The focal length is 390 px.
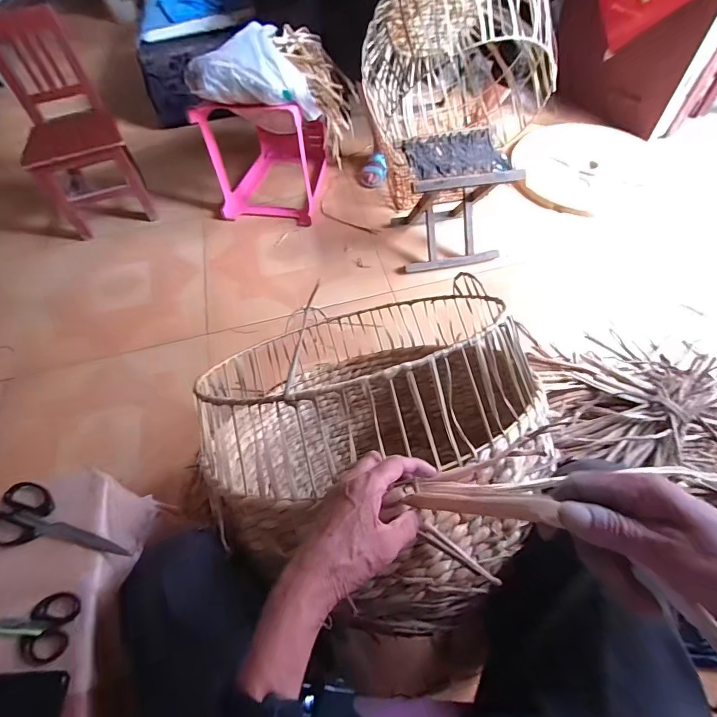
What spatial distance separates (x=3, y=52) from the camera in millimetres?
1209

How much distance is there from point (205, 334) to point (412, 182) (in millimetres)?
748

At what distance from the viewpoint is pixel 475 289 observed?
69.1cm

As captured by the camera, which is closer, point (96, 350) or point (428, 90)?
point (96, 350)

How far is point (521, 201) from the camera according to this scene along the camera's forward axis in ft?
4.763

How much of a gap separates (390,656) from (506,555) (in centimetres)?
48.1

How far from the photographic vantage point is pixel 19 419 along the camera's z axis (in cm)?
101.3

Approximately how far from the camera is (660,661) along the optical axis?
36.8 centimetres

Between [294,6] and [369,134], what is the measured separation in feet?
1.732

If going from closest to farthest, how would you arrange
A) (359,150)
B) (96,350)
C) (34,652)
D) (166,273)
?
(34,652)
(96,350)
(166,273)
(359,150)

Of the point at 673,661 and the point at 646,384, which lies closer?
the point at 673,661

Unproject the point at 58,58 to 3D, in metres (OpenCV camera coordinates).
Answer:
(-0.969, -0.967, 1.260)

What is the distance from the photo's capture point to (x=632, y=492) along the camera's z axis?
26.5 cm

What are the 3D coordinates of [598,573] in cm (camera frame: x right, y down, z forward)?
(16.8, 15.0, 27.3)

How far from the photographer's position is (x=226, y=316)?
48.06 inches

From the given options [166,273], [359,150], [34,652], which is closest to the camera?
[34,652]

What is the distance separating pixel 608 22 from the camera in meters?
1.550

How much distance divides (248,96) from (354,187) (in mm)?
498

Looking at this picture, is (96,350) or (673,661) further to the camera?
(96,350)

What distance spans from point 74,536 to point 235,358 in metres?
0.349

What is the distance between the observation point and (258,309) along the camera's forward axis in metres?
1.228

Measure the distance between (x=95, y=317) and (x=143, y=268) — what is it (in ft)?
0.773

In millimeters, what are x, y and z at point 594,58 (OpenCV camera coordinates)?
(1000, -1270, 1654)
